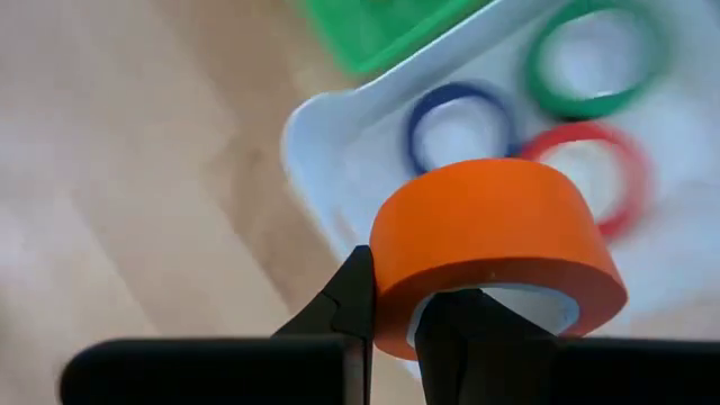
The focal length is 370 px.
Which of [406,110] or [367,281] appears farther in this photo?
[406,110]

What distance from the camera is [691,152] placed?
0.195 m

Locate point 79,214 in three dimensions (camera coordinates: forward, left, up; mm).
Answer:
(271, 209, -11)

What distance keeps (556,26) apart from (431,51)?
70 mm

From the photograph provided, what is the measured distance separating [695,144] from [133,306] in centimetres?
36.8

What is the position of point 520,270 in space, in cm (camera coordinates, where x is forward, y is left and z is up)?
(7.5, -3.3, -1.4)

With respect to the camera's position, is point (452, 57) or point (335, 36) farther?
point (335, 36)

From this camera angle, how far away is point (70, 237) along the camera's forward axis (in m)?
0.273

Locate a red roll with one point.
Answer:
(591, 169)

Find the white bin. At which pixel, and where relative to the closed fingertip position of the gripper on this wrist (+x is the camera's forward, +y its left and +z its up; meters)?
[336, 158], offset (0.126, 0.024, 0.046)

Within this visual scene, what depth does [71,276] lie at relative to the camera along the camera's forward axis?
27.3cm

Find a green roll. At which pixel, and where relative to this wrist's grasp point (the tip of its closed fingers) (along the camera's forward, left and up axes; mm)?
[595, 56], offset (84, -116, 95)

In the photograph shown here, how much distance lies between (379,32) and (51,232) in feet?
0.929

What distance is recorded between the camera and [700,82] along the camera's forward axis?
186 mm

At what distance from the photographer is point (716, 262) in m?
0.196

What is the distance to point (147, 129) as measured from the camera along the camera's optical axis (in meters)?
0.260

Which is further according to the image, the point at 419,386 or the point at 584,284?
the point at 419,386

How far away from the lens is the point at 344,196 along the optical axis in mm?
235

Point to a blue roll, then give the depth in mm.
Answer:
(460, 124), 215 mm

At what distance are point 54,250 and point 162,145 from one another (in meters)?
0.121

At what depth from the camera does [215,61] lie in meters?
0.250
